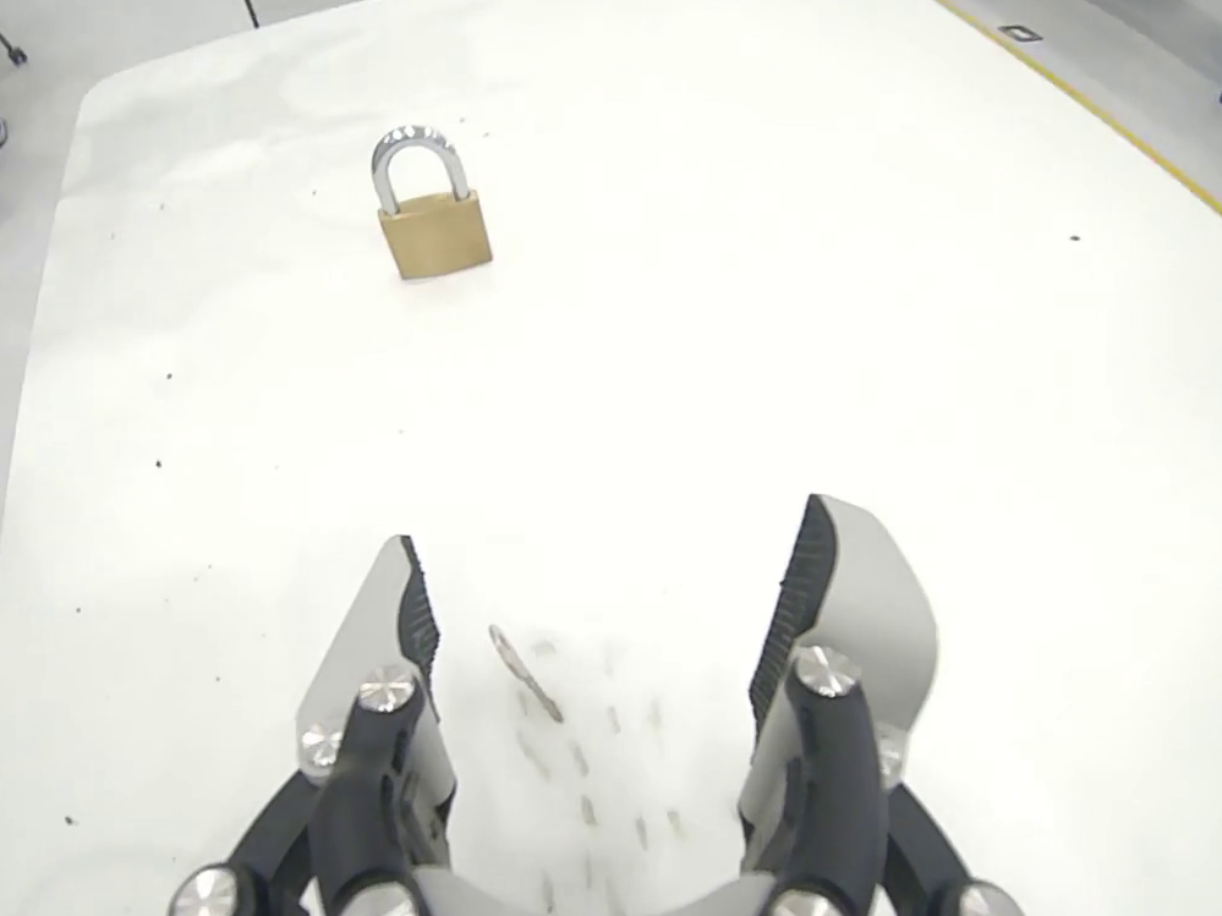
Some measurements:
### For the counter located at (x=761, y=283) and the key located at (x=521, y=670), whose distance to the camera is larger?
The counter lies farther out.

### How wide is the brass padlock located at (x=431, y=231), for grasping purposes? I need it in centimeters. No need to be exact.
roughly 4 cm

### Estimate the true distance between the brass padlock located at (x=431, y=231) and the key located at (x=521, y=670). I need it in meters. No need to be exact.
They're about 0.20 m apart.

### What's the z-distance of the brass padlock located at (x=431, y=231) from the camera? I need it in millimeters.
The depth is 256 mm.

